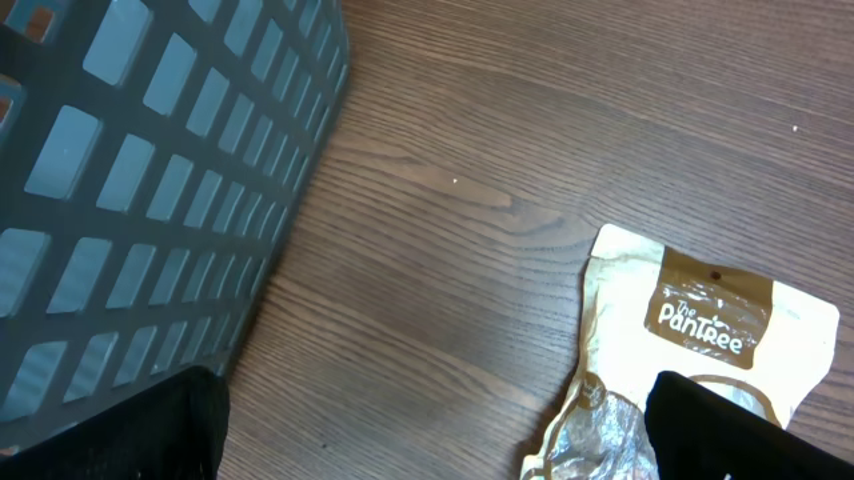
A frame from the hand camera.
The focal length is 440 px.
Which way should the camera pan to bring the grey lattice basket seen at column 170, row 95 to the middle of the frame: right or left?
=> Left
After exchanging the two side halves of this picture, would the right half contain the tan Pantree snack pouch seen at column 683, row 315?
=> No
